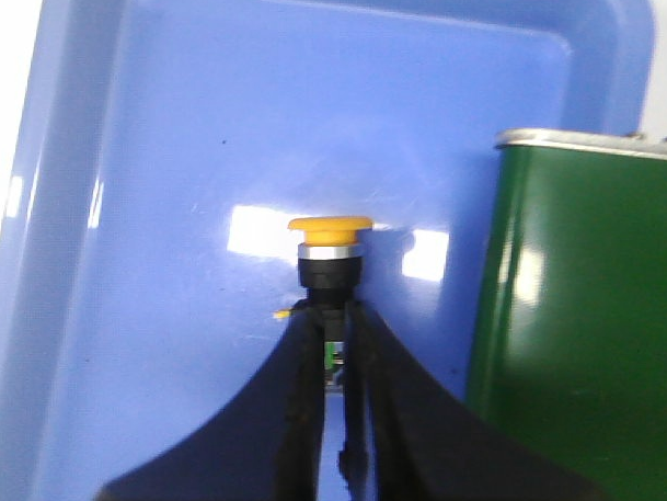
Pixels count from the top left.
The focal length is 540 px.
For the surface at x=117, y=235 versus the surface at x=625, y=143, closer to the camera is the surface at x=625, y=143.
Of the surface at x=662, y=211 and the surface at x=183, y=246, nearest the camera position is the surface at x=662, y=211.
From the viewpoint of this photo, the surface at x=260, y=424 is 7.3 cm away.
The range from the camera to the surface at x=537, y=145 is 18.0 cm.
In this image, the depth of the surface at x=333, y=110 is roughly 24.7 cm.
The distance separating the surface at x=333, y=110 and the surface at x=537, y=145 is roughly 10.1 cm.
